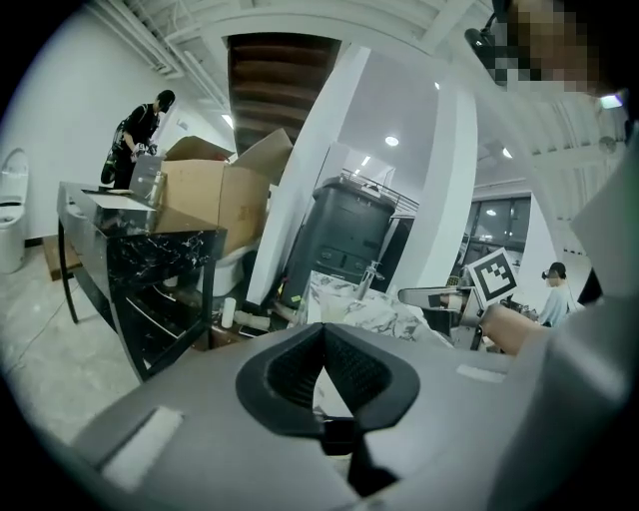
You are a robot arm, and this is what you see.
[INFO] the spot at column 454, row 315 observed depth: 0.191 m
[INFO] the spot at column 383, row 306 compared to the spot at column 295, row 181, nearer: the spot at column 383, row 306
[INFO] the spot at column 394, row 344 or the spot at column 295, row 169 farther away: the spot at column 295, row 169
[INFO] point-to-point distance the spot at column 394, row 344–the spot at column 227, row 138: 4.360 m
